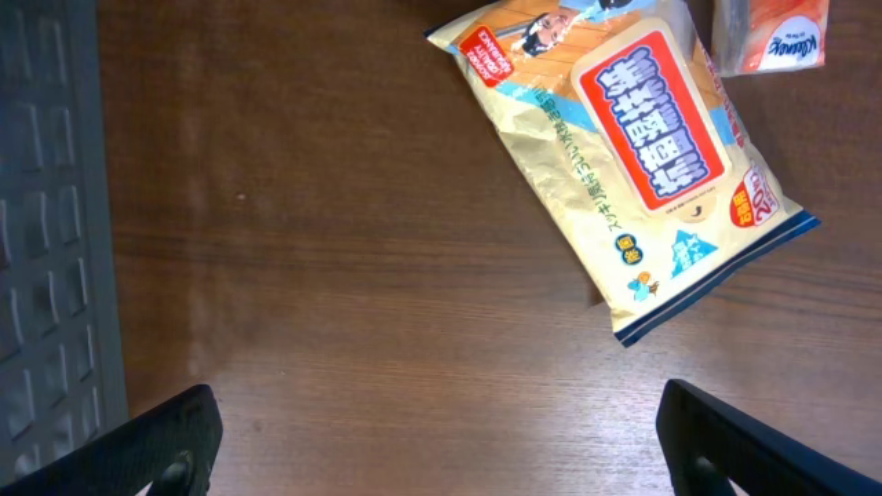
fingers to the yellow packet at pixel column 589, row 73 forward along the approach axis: 17.8cm
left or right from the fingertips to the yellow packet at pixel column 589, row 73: right
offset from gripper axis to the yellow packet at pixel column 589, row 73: 7.7cm to the right and 5.2cm up
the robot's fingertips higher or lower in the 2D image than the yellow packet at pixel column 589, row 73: lower
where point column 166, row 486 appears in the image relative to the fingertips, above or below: below
